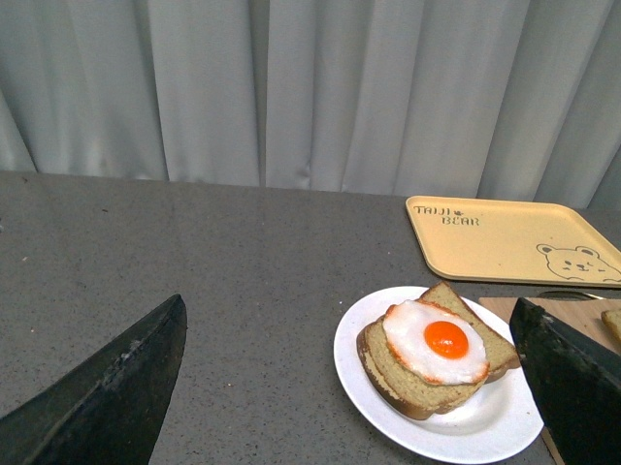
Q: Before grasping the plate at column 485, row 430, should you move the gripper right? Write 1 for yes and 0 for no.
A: 1
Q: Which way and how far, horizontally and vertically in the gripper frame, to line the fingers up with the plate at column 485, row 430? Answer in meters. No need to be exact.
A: To center the plate at column 485, row 430 on the tool axis, the gripper moves 0.14 m right and 0.24 m down.
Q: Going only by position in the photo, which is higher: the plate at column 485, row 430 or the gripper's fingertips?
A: The gripper's fingertips are higher in the photo.
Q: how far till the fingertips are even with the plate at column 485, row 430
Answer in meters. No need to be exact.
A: The approach depth from the fingertips to the plate at column 485, row 430 is about 0.13 m.
